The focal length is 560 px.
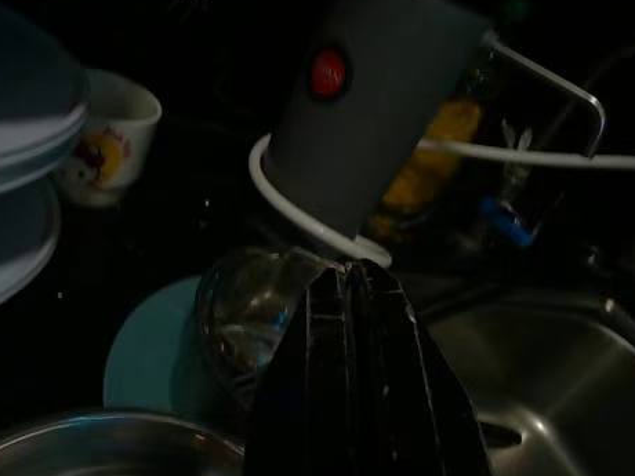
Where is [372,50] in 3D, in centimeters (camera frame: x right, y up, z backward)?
(4.1, 14.1, -41.6)

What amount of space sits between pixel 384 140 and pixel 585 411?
1.239 feet

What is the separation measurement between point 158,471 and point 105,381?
3.64 inches

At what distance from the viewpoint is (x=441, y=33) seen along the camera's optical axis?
40.1cm

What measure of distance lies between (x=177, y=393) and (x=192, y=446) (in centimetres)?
8.5

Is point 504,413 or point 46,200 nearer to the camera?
point 46,200

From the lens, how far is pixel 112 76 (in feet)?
1.489

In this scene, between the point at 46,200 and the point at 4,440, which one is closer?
the point at 4,440

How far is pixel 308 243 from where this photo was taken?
481mm

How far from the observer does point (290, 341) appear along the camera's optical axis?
82mm

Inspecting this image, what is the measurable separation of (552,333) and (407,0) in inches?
15.03

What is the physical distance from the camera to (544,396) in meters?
0.622

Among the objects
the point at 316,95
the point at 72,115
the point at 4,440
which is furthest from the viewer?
the point at 316,95

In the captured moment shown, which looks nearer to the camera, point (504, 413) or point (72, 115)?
point (72, 115)

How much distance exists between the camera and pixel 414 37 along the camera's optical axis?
1.322ft

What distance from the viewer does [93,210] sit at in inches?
17.48

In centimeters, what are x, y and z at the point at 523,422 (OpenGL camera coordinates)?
(22.4, -20.0, -61.6)

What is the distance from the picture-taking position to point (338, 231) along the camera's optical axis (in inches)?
19.31

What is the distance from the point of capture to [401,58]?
412 mm

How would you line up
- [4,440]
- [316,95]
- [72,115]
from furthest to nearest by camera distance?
[316,95]
[72,115]
[4,440]

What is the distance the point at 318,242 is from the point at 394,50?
0.548 feet

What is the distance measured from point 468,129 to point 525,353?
248 millimetres

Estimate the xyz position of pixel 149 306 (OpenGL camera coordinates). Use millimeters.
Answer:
(-112, -46, -375)
